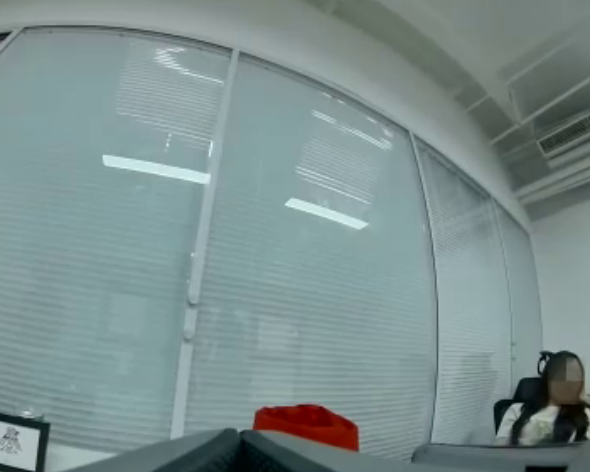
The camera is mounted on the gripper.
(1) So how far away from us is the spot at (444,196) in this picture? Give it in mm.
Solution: The spot at (444,196) sits about 1452 millimeters away.
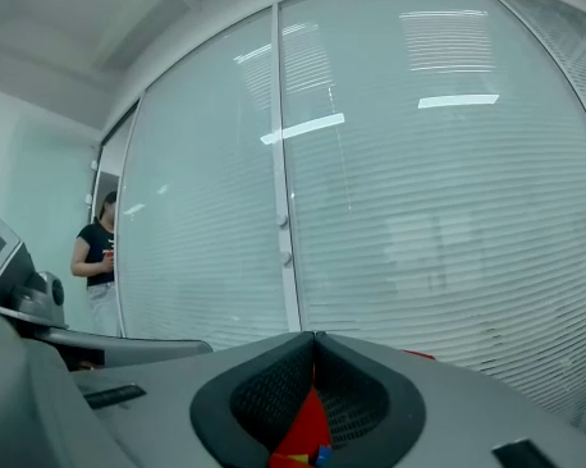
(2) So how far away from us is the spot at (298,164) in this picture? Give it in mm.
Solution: The spot at (298,164) sits about 487 millimeters away.
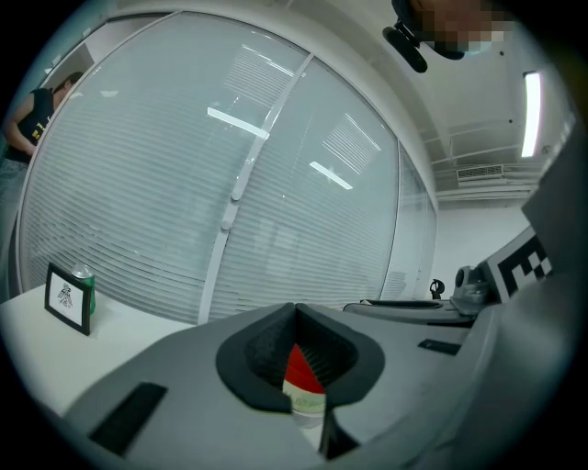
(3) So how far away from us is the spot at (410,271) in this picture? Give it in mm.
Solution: The spot at (410,271) sits about 1129 millimeters away.
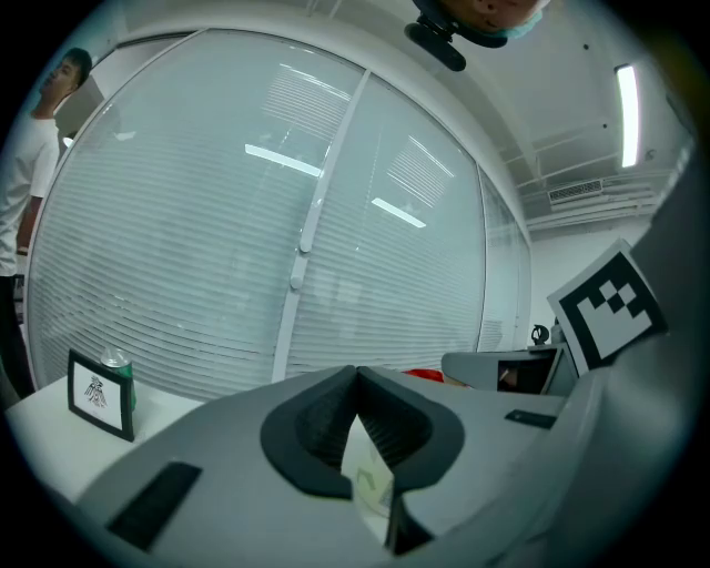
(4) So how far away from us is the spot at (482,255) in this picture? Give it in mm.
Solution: The spot at (482,255) sits about 882 millimeters away.
